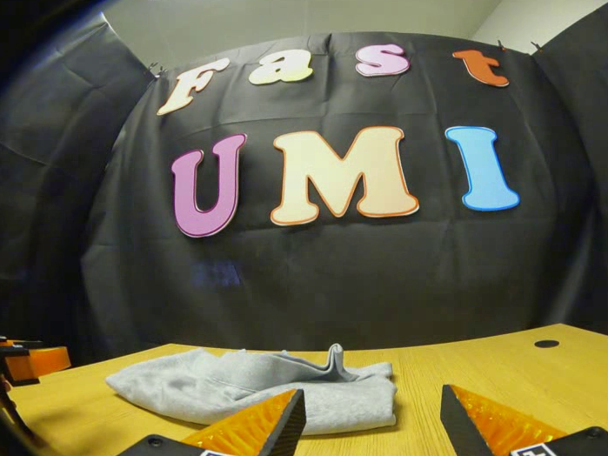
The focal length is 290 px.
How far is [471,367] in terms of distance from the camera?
0.368 m

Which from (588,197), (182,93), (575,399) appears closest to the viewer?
(575,399)

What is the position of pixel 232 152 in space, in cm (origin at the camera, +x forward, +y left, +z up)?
(77.8, 21.7, 25.0)

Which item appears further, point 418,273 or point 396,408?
point 418,273

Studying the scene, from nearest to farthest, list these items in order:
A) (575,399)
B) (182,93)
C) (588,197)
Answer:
1. (575,399)
2. (588,197)
3. (182,93)

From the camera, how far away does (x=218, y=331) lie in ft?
2.307

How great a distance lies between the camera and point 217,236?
0.737 metres

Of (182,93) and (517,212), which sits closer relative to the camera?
(517,212)

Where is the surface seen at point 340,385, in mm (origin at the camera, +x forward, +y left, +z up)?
(325, -39, -244)

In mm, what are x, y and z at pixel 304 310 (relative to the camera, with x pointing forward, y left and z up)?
(651, 3, -223)

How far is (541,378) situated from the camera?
245 mm

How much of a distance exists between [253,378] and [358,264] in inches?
15.11

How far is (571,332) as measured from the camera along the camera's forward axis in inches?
15.03

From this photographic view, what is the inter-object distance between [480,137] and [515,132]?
0.138m

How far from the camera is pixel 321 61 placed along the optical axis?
84.1cm

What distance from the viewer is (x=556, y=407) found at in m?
0.156

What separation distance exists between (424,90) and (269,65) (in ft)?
1.872

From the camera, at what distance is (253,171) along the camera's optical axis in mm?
750

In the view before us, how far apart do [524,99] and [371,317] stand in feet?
3.112

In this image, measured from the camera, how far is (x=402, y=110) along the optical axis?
2.355 ft

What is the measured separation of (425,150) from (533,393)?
67.1 cm

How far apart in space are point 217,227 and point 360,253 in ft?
1.279
